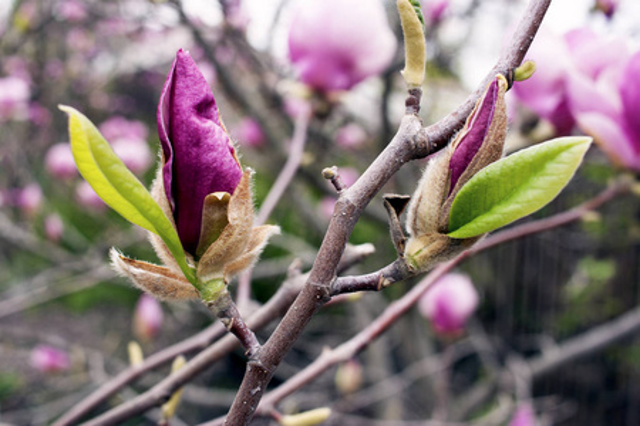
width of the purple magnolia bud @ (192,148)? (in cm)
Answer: 1.9 centimetres
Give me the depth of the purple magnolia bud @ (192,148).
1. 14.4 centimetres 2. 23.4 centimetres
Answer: 2
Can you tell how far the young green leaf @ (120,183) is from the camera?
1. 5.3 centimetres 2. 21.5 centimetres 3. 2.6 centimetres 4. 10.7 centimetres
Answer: 2
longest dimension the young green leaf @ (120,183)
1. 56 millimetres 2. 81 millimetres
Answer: 1
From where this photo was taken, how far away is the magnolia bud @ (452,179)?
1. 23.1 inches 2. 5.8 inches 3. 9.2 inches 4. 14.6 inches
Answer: 3
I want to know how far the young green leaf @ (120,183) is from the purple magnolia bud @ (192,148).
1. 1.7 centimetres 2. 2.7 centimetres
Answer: 2
